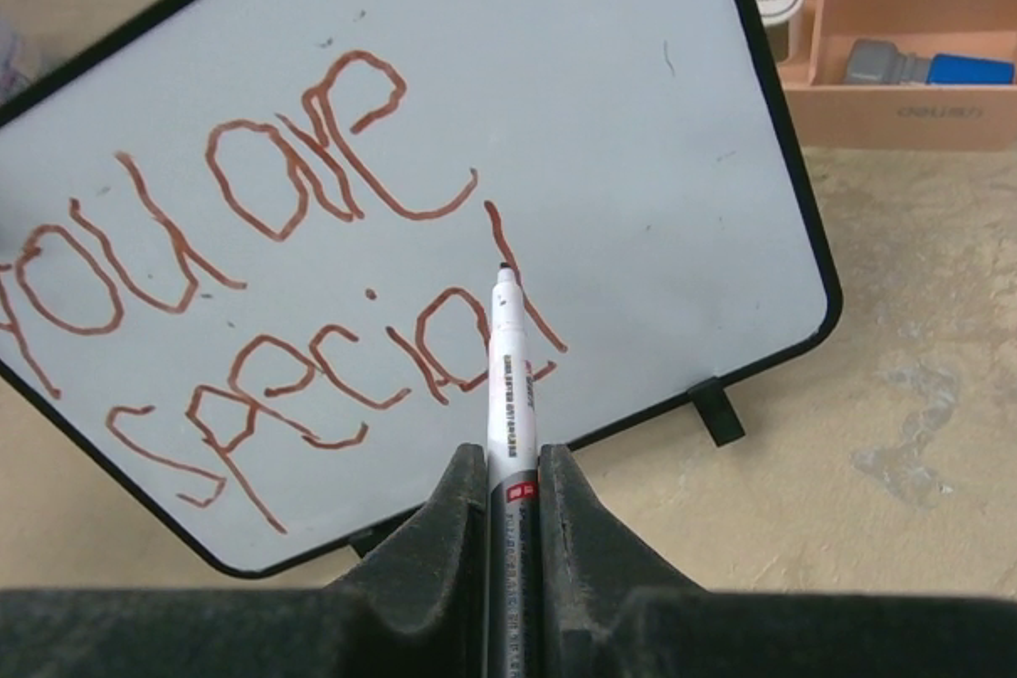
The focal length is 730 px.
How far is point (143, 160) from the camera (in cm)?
23.5
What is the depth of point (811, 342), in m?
0.284
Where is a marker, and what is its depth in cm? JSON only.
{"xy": [513, 512], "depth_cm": 10.7}
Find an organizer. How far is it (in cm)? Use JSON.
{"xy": [979, 12], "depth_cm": 31.3}
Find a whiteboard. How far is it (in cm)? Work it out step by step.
Position in the image: (231, 217)
Edges: (3, 370), (767, 54)
Apparent size = √((767 - 3)² + (370 - 54)²) = 827 px
Physical size ≈ 29.6 cm
Depth = focal length × physical size / apparent size = 730 × 29.6 / 827 = 26.1 cm
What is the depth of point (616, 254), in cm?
26.0
